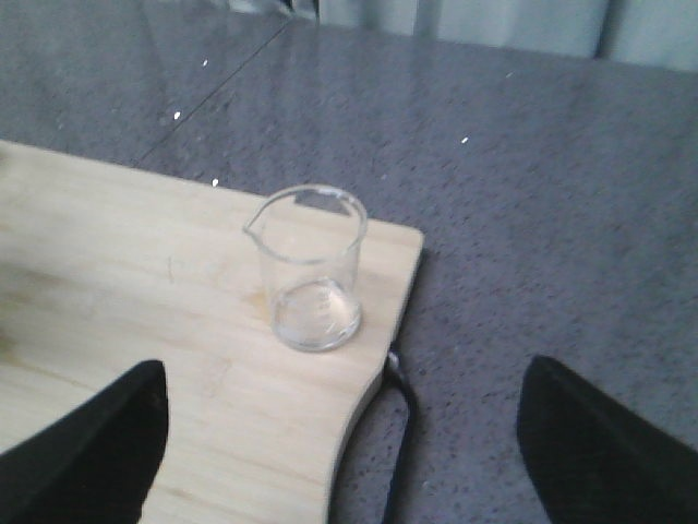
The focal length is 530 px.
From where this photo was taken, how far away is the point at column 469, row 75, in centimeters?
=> 51.0 cm
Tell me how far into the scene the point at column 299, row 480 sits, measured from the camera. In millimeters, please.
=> 201 mm
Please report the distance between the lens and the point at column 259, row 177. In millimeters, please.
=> 381 mm
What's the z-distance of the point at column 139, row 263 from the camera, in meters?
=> 0.287 m
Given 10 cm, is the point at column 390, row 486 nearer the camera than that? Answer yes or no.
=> no
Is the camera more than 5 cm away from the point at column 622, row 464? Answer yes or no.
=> yes
